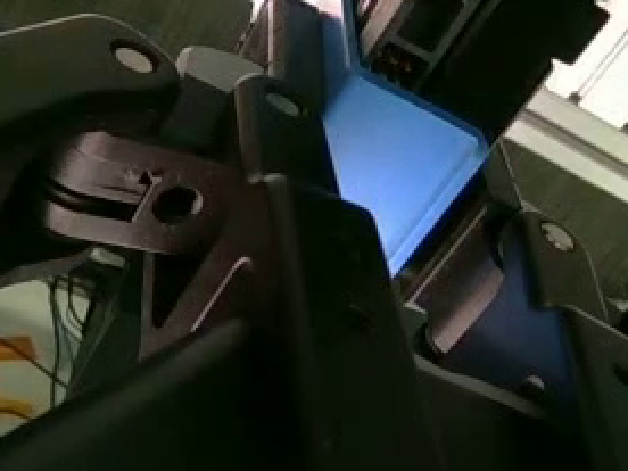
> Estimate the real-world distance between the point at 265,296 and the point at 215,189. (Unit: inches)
1.1 inches
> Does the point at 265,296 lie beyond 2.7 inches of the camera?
yes
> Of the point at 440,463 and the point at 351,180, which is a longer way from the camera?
the point at 351,180
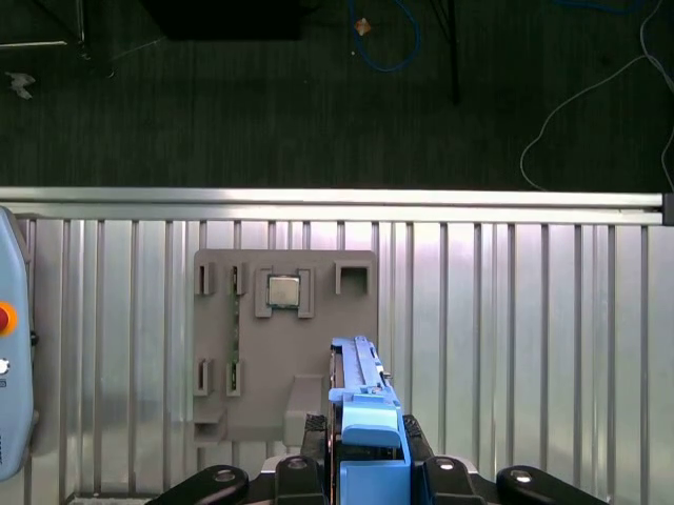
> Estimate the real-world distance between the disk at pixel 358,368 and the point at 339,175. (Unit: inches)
45.7 inches
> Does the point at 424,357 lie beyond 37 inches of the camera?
no
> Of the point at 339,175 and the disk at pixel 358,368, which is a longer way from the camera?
the point at 339,175
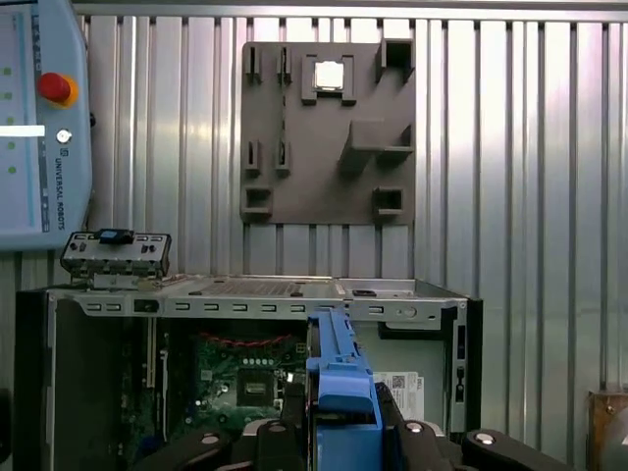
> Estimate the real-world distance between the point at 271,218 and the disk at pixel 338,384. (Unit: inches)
13.5 inches
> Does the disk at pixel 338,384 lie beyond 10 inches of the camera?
no
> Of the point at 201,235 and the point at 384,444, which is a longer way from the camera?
the point at 201,235
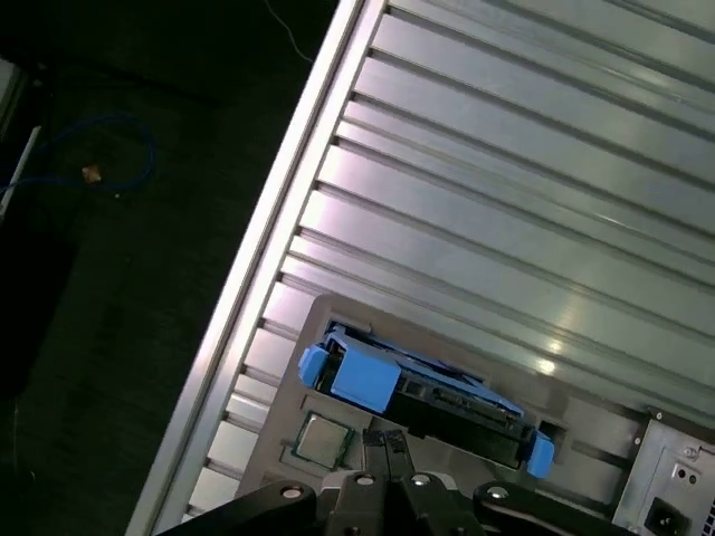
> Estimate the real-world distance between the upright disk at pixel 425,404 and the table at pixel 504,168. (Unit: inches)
9.2 inches
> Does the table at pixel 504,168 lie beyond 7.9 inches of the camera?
yes
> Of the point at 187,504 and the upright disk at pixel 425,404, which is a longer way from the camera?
the point at 187,504
